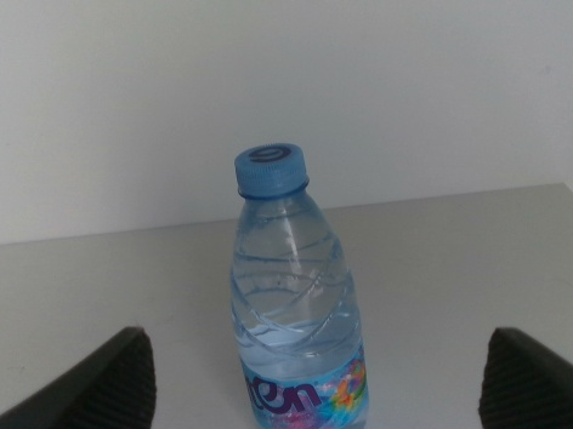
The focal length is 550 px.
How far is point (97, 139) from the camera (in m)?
0.558
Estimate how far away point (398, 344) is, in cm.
37.4
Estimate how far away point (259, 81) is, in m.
0.522
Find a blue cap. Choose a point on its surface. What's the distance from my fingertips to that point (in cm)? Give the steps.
Where the fingertips would meet: pixel (321, 363), depth ≈ 11.9 cm
Blue cap: pixel (271, 170), depth ≈ 23.8 cm
Forward = object depth - fingertip depth = 23.8 - 11.9 = 11.9 cm
Right of the fingertips ≈ -1.5 cm
Down from the fingertips ≈ -5.2 cm
Distance = √(forward² + right² + down²) = √(11.9² + (-1.5)² + (-5.2)²) = 13.1 cm
